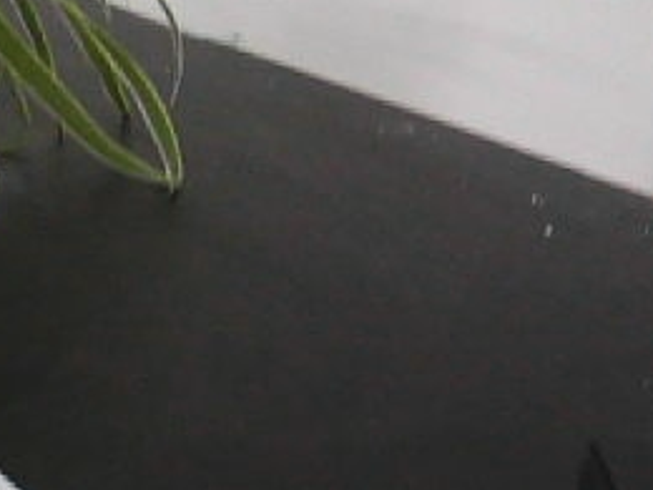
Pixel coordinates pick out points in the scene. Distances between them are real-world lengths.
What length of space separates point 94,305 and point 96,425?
0.101m

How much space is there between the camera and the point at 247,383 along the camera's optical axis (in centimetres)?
51.5

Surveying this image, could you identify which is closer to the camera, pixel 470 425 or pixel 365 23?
pixel 470 425

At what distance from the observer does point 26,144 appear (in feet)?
2.464

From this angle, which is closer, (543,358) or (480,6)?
(543,358)

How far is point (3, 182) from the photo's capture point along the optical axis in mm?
695

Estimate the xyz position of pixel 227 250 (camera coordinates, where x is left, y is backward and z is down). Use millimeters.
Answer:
(51, -629, 3)

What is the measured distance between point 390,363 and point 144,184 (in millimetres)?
228

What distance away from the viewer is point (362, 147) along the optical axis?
0.773 meters

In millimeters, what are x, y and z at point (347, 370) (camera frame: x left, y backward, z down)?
(-8, -530, 54)

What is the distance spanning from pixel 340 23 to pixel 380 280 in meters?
0.313

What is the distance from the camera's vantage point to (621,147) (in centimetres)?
72.5

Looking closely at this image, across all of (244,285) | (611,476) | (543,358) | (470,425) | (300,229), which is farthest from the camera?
(300,229)

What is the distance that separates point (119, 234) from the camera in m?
0.642

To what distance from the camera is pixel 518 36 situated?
756 millimetres

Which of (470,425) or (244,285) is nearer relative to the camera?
(470,425)

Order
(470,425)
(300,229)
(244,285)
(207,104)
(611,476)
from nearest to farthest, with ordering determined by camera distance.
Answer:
(611,476) < (470,425) < (244,285) < (300,229) < (207,104)

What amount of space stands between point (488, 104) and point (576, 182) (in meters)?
0.089

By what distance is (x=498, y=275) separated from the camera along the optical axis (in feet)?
2.027

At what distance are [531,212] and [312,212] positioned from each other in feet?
0.400

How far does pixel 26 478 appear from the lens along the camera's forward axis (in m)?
0.450

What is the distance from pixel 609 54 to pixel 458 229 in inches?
5.69

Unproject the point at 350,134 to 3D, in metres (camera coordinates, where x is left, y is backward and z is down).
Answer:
(-0.014, -0.791, -0.071)
